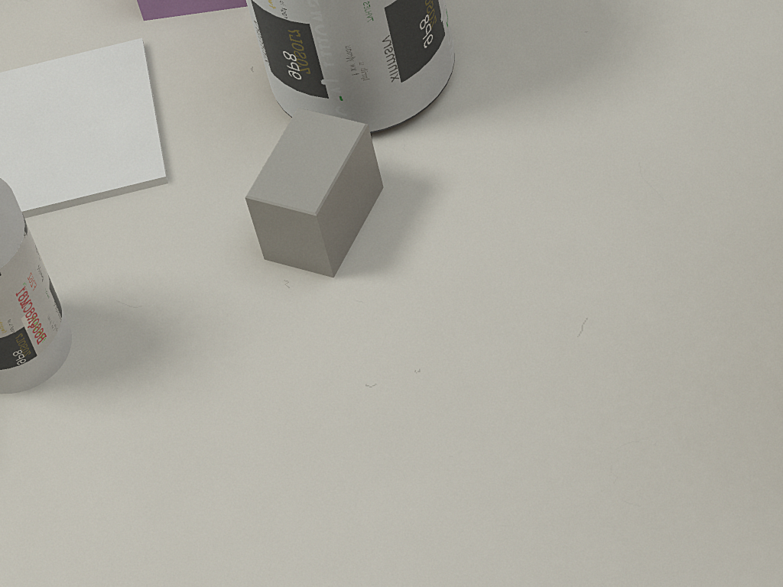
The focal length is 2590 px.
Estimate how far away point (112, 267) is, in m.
0.981
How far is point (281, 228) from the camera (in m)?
0.948
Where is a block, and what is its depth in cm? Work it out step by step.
Location: (315, 192)
Edge pixels: (276, 262), (353, 120)
Span in the image = √((353 − 276)² + (262 − 120)²) = 162 px
Physical span ≈ 6.1 cm
Depth = focal length × physical span / span in the image = 2590 × 6.1 / 162 = 97.5 cm
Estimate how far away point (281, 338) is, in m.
0.948
